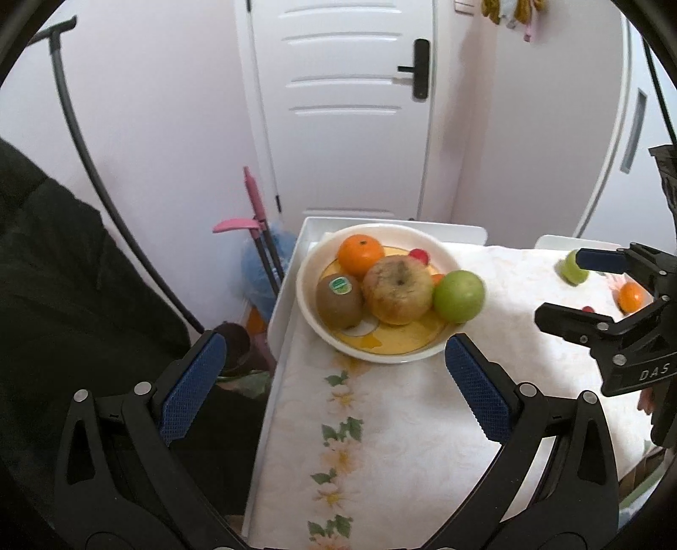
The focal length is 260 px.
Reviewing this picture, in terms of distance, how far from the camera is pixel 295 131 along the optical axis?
1077 millimetres

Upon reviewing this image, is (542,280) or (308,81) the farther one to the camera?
(308,81)

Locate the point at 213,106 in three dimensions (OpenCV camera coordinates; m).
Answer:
(-0.438, -0.540, 0.733)

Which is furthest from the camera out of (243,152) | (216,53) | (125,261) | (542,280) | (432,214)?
(432,214)

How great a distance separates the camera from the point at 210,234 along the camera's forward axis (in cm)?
84.7

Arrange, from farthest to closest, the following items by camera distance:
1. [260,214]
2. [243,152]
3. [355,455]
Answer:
[243,152], [260,214], [355,455]

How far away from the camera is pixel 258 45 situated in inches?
30.91

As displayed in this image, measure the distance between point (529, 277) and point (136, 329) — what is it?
0.601m

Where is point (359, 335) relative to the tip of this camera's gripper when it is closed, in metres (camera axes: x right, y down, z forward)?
(0.023, 0.044, 0.131)

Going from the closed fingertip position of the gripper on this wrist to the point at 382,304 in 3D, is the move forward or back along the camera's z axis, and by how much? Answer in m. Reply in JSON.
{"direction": "forward", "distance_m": 0.105}

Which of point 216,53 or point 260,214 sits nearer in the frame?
point 260,214

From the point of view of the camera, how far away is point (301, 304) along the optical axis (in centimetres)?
25.6

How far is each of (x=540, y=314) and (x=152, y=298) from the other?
1.688 ft

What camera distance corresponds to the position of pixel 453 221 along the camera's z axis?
1.282 meters

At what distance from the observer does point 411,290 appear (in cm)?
23.2

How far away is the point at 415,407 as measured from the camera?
20.7 centimetres

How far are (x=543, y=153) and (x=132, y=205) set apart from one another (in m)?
1.030

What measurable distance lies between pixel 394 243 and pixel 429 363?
170 mm

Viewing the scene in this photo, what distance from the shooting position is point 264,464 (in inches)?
6.60

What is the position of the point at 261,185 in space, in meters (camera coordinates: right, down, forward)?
(-0.385, -0.374, 1.250)

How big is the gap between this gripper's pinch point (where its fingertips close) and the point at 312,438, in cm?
13.9

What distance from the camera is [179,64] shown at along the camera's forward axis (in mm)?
499

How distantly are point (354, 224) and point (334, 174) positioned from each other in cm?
93.8

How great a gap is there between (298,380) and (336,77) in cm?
109.0

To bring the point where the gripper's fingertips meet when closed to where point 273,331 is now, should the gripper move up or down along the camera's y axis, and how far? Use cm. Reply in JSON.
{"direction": "down", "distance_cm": 3.5}

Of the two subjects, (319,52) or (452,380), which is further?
(319,52)

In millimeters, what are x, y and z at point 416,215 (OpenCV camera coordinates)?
(423, -234, 1340)
